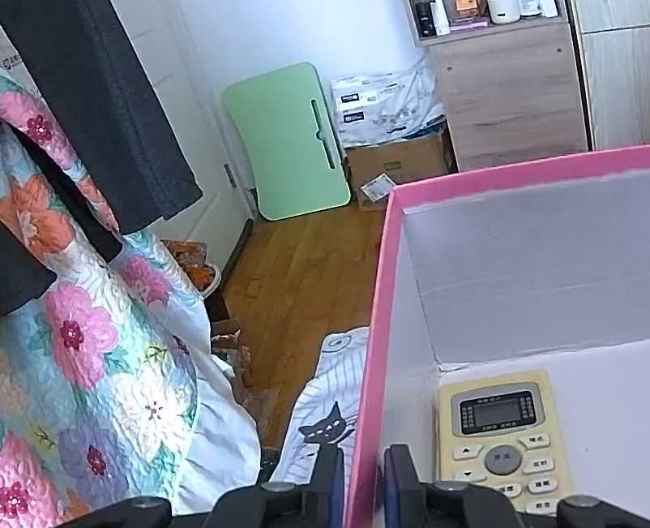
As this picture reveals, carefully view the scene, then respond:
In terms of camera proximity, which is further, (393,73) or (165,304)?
(393,73)

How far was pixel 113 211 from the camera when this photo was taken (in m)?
0.894

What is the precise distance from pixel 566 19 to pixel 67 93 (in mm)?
1443

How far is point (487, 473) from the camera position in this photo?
22.9 cm

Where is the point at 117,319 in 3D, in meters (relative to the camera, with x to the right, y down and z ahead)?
(-0.334, 0.084, 0.936)

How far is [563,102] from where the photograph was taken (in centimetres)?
173.7

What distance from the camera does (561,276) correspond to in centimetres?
27.4

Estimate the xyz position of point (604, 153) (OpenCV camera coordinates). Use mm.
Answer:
(121, -50, 243)

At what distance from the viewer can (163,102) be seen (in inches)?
75.74

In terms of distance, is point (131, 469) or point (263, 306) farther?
point (263, 306)

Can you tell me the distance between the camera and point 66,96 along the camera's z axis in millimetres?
772

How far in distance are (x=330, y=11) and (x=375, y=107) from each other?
1.295 ft

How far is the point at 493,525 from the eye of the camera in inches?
3.17

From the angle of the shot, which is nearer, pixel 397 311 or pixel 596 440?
pixel 397 311

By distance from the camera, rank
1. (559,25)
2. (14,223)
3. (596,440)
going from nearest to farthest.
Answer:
1. (596,440)
2. (14,223)
3. (559,25)

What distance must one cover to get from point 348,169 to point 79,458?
168.7cm

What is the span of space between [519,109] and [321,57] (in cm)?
74.7

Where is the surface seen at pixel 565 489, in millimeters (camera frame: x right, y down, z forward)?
(93, 86, 210)

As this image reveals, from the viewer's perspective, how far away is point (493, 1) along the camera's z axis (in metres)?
1.685

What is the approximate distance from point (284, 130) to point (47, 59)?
156.0cm

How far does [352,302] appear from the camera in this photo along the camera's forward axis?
1.758 metres

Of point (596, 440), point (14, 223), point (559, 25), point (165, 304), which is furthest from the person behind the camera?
point (559, 25)

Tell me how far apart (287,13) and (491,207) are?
1.997 m
